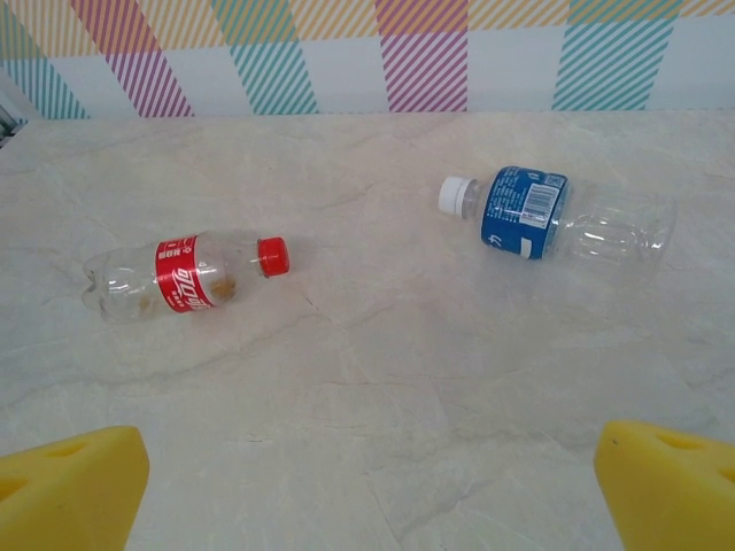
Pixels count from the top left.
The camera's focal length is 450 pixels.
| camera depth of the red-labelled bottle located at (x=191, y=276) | 33.6 cm. |
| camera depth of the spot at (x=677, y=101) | 43.6 cm. |
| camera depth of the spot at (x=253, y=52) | 49.8 cm. |
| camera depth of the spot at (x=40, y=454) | 7.7 cm. |
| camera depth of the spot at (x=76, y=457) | 7.5 cm. |
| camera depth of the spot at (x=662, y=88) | 43.0 cm. |
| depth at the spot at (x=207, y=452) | 30.8 cm. |
